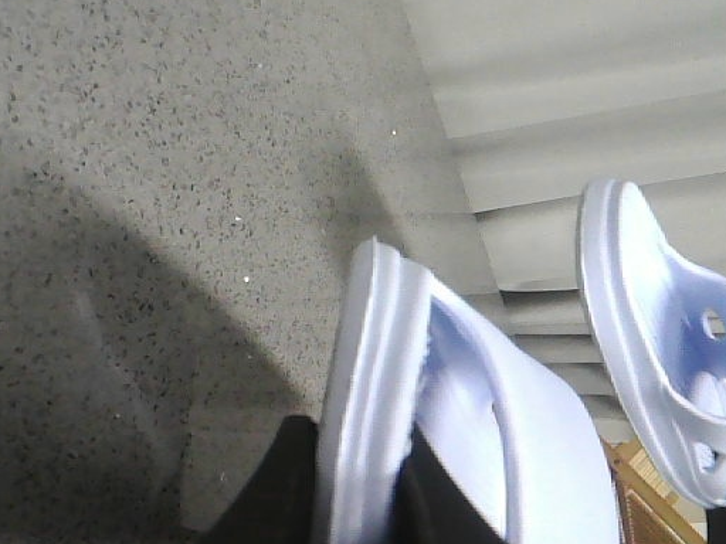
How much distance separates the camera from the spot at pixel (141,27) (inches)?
10.0
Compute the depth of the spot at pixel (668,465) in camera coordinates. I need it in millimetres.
355
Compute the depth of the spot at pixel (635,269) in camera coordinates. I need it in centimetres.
33.5
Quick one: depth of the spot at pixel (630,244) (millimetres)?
338
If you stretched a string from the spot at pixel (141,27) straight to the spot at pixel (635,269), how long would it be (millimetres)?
242
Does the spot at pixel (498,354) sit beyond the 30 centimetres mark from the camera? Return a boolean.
false
